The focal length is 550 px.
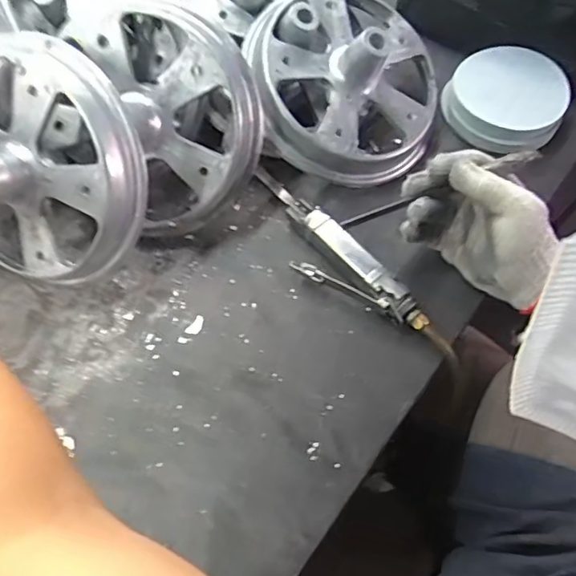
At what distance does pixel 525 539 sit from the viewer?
50.0 cm

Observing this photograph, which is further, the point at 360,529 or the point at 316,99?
the point at 360,529

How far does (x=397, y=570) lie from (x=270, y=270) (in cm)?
62.5

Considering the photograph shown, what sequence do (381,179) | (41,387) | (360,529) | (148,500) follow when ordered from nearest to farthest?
(148,500) → (41,387) → (381,179) → (360,529)

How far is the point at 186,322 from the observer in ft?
1.680

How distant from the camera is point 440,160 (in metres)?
0.467

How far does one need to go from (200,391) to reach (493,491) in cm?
29.7

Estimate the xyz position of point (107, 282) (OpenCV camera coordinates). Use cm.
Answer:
(-17.6, -0.5, 53.4)

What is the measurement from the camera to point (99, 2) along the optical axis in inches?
19.18

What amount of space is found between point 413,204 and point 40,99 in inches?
12.33

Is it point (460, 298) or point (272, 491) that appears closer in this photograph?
point (272, 491)

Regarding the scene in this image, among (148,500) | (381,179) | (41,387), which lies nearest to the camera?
(148,500)

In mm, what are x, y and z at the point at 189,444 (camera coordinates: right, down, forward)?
(-83, 132, 463)

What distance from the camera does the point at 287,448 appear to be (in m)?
0.461

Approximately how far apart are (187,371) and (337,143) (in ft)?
0.831

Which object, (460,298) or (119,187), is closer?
(119,187)

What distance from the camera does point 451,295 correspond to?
505 millimetres

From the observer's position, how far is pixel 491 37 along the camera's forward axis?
1.862 feet

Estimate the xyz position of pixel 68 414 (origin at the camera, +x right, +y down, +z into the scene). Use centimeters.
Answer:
(-19.0, 11.0, 47.7)

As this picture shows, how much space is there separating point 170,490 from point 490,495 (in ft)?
0.998

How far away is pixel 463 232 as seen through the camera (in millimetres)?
495

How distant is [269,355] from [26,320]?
0.231 meters

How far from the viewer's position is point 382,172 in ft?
1.780
